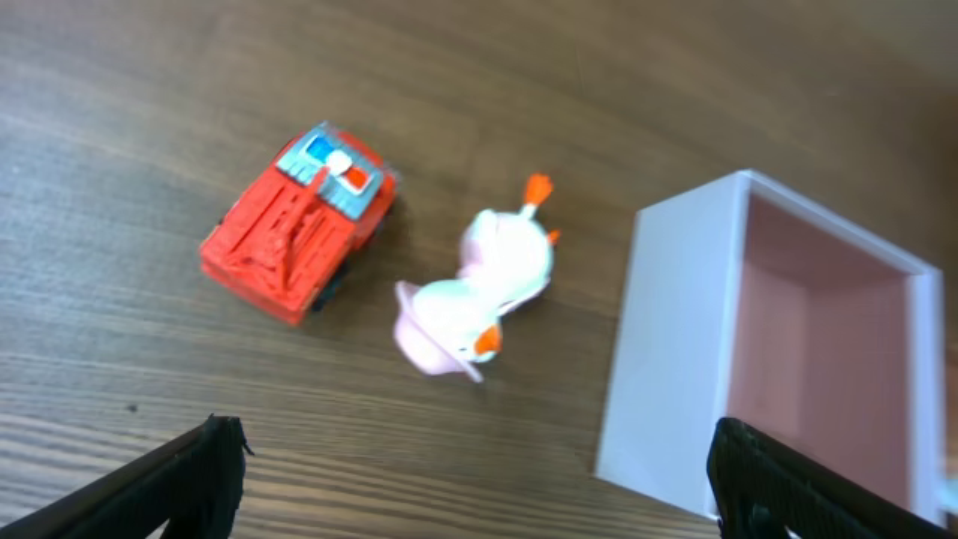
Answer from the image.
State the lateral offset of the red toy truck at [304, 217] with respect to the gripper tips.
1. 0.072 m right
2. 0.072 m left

2

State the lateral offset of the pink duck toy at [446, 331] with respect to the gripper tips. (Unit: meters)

0.016 m left

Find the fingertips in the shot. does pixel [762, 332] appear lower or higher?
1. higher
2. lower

1

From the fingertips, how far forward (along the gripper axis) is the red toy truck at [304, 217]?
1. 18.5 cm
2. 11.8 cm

2

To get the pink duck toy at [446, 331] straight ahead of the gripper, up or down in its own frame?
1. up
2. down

2

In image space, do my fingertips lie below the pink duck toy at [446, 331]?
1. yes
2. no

1

